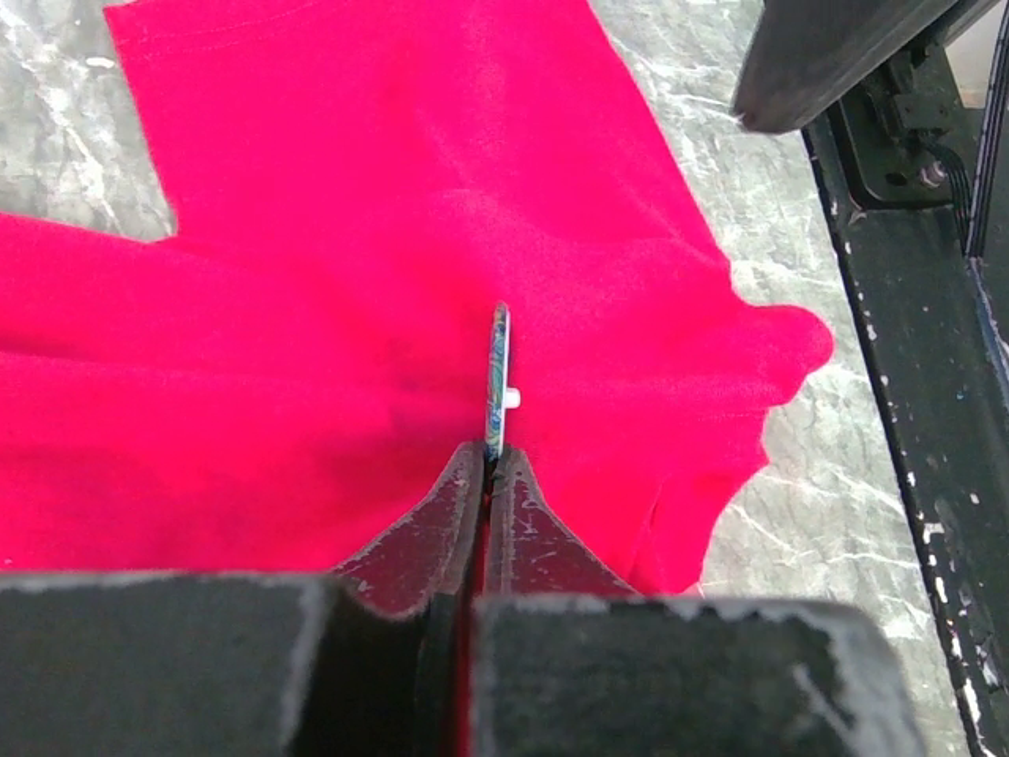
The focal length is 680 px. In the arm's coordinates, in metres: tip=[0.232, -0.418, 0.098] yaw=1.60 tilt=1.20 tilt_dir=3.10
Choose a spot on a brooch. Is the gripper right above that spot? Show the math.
Brooch: pixel (497, 371)
Spot straight below the gripper: (457, 506)
Offset right in the picture ≈ -0.001 m
Offset up in the picture ≈ 0.019 m
Picture right, in the arm's axes = (cos(yaw), sin(yaw)) = (cos(1.60), sin(1.60)) = (-0.029, 1.000)
Picture up, in the arm's axes = (-sin(yaw), cos(yaw)) = (-1.000, -0.029)
Move = offset right · picture right + offset up · picture up = -0.001 · (-0.029, 1.000) + 0.019 · (-1.000, -0.029) = (-0.019, -0.002) m
New position = tip + move = (0.232, -0.418) + (-0.019, -0.002) = (0.213, -0.420) m
Length of the move = √((-0.019)² + (-0.002)²) = 0.019 m
Lined up (within 0.02 m)? 0.019 < 0.02, so yes
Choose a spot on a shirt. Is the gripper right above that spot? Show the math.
Shirt: pixel (331, 237)
Spot straight below the gripper: (457, 506)
Offset right in the picture ≈ -0.047 m
Offset up in the picture ≈ 0.087 m
Picture right, in the arm's axes = (cos(yaw), sin(yaw)) = (cos(1.60), sin(1.60)) = (-0.029, 1.000)
Picture up, in the arm's axes = (-sin(yaw), cos(yaw)) = (-1.000, -0.029)
Move = offset right · picture right + offset up · picture up = -0.047 · (-0.029, 1.000) + 0.087 · (-1.000, -0.029) = (-0.086, -0.050) m
New position = tip + move = (0.232, -0.418) + (-0.086, -0.050) = (0.146, -0.468) m
Length of the move = √((-0.086)² + (-0.050)²) = 0.099 m
Lined up (within 0.02 m)? 0.099 ≥ 0.02, so no
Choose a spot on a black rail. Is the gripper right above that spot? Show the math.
Black rail: pixel (962, 395)
Spot straight below the gripper: (457, 506)
Offset right in the picture ≈ 0.213 m
Offset up in the picture ≈ 0.056 m
Picture right, in the arm's axes = (cos(yaw), sin(yaw)) = (cos(1.60), sin(1.60)) = (-0.029, 1.000)
Picture up, in the arm's axes = (-sin(yaw), cos(yaw)) = (-1.000, -0.029)
Move = offset right · picture right + offset up · picture up = 0.213 · (-0.029, 1.000) + 0.056 · (-1.000, -0.029) = (-0.062, 0.211) m
New position = tip + move = (0.232, -0.418) + (-0.062, 0.211) = (0.170, -0.207) m
Length of the move = √((-0.062)² + 0.211²) = 0.220 m
Lined up (within 0.02 m)? 0.220 ≥ 0.02, so no
